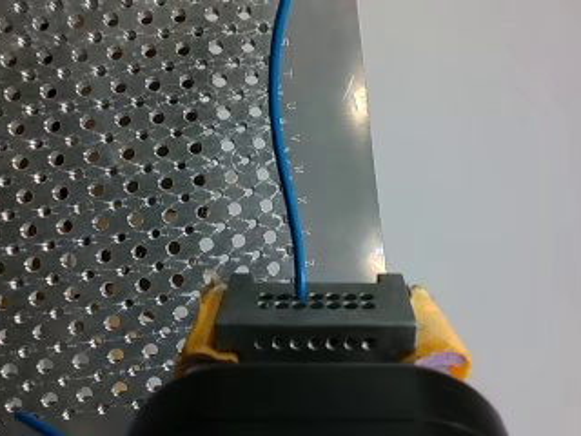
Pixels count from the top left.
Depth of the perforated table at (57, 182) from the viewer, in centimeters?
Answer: Approx. 33 centimeters.
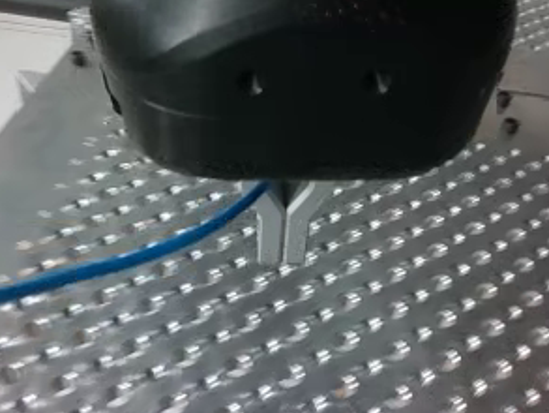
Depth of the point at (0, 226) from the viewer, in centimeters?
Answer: Approx. 25 centimeters.
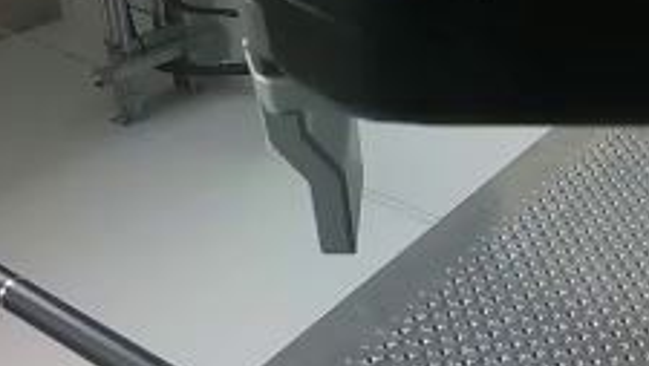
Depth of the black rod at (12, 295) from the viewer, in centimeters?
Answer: Approx. 79 centimeters.
